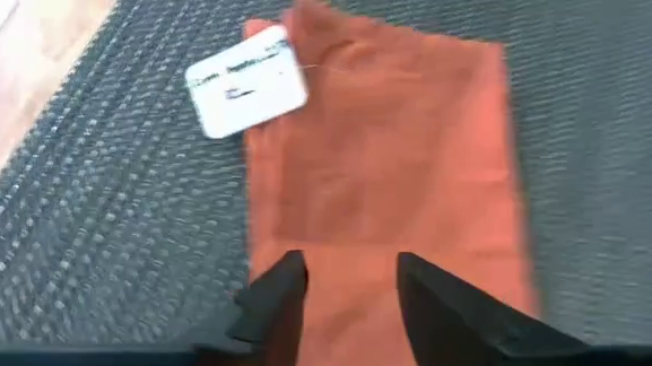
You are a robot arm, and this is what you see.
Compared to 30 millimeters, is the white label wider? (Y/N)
Y

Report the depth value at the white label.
Roughly 175 millimeters

